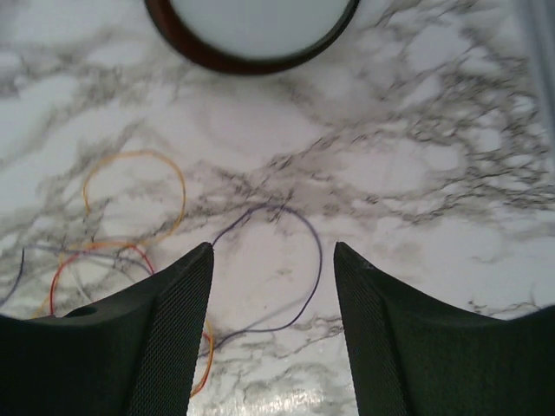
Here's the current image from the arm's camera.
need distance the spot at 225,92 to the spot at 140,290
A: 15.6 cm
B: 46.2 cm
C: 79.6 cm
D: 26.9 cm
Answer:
D: 26.9 cm
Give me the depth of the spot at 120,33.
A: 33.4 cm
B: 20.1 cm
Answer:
A: 33.4 cm
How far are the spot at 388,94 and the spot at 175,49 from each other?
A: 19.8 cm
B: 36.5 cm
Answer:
A: 19.8 cm
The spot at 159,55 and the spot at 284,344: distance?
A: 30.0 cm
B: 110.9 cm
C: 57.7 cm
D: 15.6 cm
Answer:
A: 30.0 cm
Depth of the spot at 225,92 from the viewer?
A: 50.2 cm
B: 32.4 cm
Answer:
B: 32.4 cm
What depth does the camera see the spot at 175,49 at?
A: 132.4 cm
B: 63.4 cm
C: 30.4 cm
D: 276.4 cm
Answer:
C: 30.4 cm
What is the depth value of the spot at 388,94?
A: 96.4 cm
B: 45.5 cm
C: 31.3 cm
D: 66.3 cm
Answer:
C: 31.3 cm
